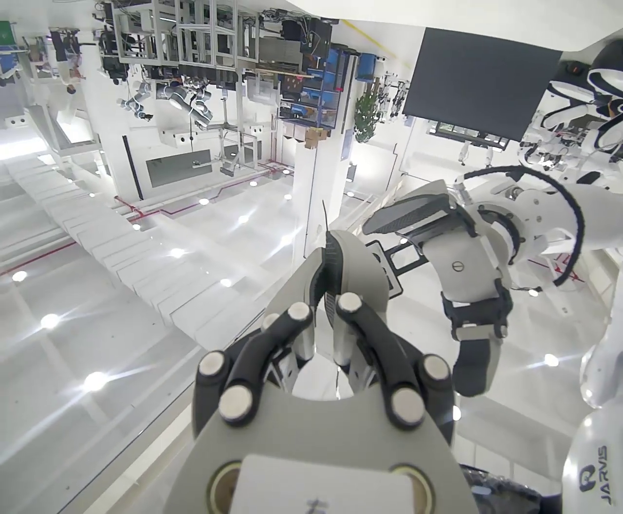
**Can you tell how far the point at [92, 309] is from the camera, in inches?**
119.0 inches

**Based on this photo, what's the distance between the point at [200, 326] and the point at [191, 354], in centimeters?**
37.7 centimeters

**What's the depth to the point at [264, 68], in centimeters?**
354.9 centimeters

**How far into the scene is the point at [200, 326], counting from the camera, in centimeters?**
308.1 centimeters

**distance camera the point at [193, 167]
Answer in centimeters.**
520.1 centimeters

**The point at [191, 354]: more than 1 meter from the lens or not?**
yes

